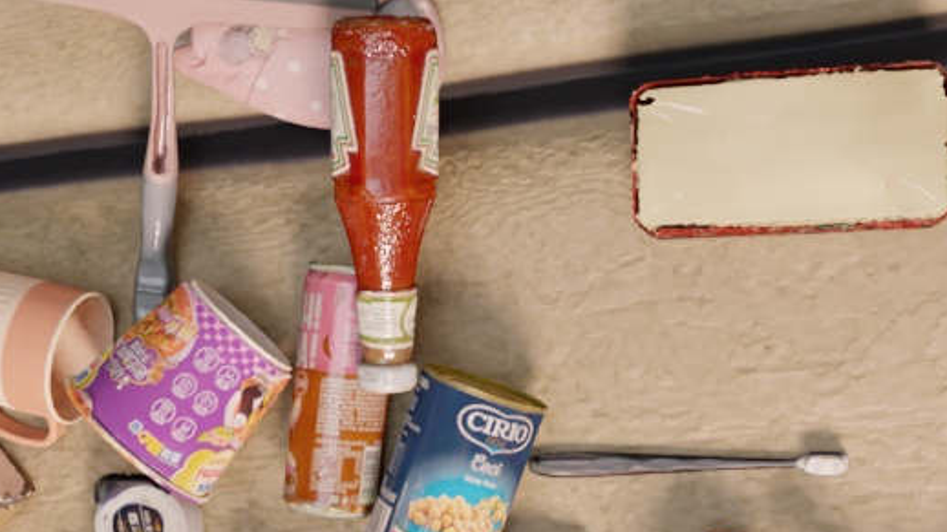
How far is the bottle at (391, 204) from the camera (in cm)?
92.4
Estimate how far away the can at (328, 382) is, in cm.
99.1
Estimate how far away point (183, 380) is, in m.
0.946
